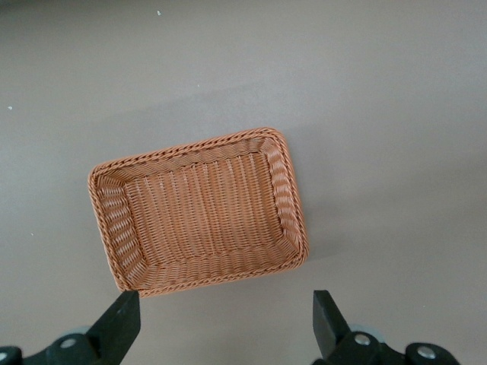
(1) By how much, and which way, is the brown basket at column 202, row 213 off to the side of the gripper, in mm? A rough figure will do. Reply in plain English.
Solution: 72 mm to the left to line up with the brown basket at column 202, row 213.
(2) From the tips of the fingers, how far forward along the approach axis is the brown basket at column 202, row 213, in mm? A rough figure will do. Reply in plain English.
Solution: 385 mm in the pointing direction.
